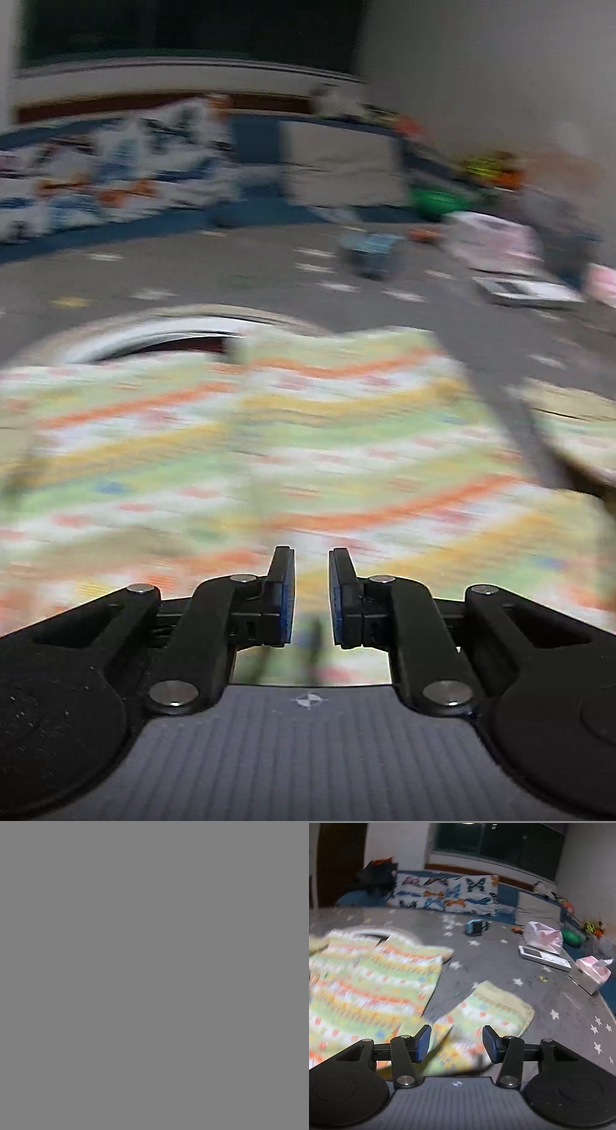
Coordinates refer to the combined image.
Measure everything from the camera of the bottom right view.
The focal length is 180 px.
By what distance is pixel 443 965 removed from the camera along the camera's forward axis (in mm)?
329

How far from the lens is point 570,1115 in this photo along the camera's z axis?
31mm

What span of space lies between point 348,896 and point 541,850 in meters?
2.852

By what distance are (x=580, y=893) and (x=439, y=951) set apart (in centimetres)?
250.8

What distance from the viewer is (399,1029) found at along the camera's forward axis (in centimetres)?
18.8

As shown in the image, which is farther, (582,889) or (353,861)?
(582,889)

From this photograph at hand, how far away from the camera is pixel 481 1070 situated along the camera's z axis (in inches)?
6.96

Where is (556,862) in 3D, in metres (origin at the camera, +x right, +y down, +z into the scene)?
(1.614, -1.989, 2.220)

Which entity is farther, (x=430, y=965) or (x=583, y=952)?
(x=583, y=952)

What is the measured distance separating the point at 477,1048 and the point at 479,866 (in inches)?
102.88

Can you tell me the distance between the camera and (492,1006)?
9.88 inches

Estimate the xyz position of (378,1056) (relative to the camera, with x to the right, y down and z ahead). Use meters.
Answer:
(-0.043, 0.041, 0.077)

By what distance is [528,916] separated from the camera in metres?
1.851

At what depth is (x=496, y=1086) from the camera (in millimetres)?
52

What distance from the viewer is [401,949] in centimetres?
34.7

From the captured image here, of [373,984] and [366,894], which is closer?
[373,984]

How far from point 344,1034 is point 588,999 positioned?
0.471 meters
